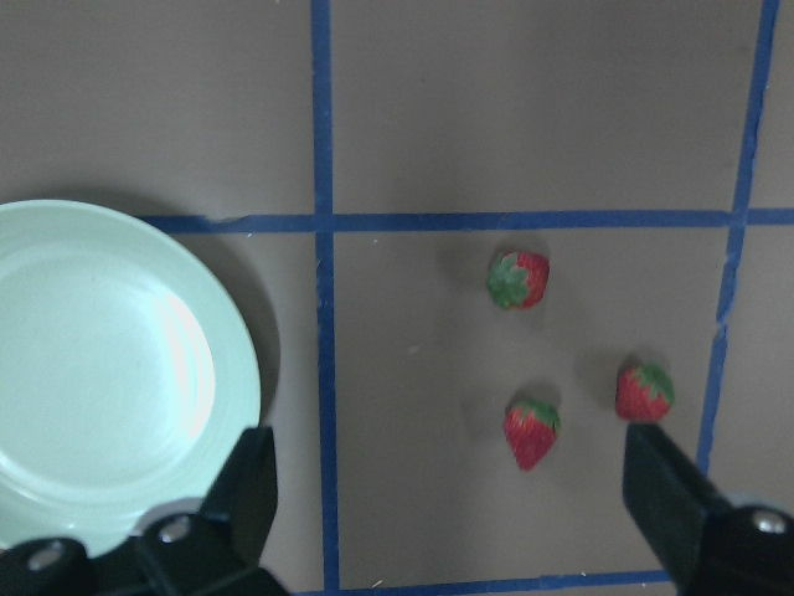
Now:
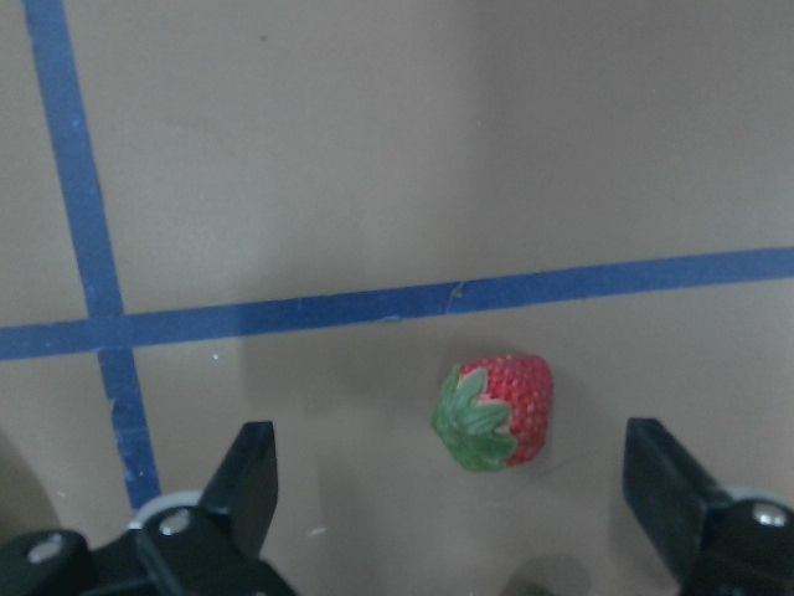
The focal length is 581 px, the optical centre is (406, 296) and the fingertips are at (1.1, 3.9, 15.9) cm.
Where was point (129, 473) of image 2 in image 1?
[319, 302]
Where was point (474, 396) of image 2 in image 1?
[510, 265]
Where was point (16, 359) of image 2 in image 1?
[274, 232]
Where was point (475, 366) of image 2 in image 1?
[512, 252]
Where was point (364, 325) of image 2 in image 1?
[453, 231]
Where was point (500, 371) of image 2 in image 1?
[524, 255]
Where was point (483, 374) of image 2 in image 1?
[515, 255]
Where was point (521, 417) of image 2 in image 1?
[533, 277]
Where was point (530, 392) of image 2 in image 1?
[538, 268]
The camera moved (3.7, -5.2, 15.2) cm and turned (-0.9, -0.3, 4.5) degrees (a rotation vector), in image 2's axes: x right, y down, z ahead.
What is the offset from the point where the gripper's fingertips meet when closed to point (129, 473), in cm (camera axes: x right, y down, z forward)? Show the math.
Match in image 1: (319, 302)
Lens distortion: small
Without the rotation = (319, 302) rotated by (0.9, 0.3, -4.5) degrees = (322, 300)
Parallax in x = 322 - 129 = 193 px
Pixels from centre = 322 - 406 = -84 px
Depth = (focal length * move right - pixels from centre * move ahead) / parallax = (581 * 3.7 - (-84) * 15.2) / 193 = (2149.7 - (-1276.8)) / 193 = 3426.5 / 193 = 17.8 cm
Right of the camera = (x - centre x) * depth / focal length = (129 - 406) * 17.8 / 581 = -8.5 cm
Down from the camera = (y - centre y) * depth / focal length = (473 - 296) * 17.8 / 581 = 5.4 cm
Offset = (right, down, depth) - fingertips = (-8.5, 5.4, 17.8) - (1.1, 3.9, 15.9) = (-9.6, 1.5, 1.9) cm
Would closing now pinch that exact spot? no
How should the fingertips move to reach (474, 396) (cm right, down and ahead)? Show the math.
Match in image 1: (510, 265)
Lens distortion: small
Without the rotation = (510, 265) rotated by (0.9, 0.3, -4.5) degrees = (510, 248)
Parallax in y = 248 - 396 = -148 px
Pixels from centre = 248 - 296 = -48 px
Depth = (focal length * move down - pixels from centre * move ahead) / parallax = (581 * (-5.2) - (-48) * 15.2) / (-148) = (-3021.2 - (-729.6)) / (-148) = -2291.6 / (-148) = 15.5 cm
Right of the camera = (x - centre x) * depth / focal length = (474 - 406) * 15.5 / 581 = 1.8 cm
Down from the camera = (y - centre y) * depth / focal length = (396 - 296) * 15.5 / 581 = 2.7 cm
Offset = (right, down, depth) - fingertips = (1.8, 2.7, 15.5) - (1.1, 3.9, 15.9) = (0.7, -1.2, -0.4) cm
Would closing now pinch that exact spot? maybe
